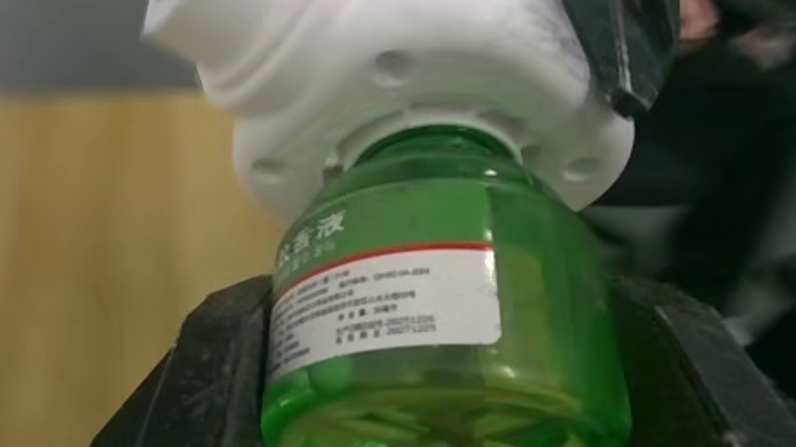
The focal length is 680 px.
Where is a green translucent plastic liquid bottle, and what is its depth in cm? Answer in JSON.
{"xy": [445, 360], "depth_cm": 6.3}
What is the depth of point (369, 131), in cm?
9.2
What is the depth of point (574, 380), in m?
0.066
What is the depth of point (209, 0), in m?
0.083
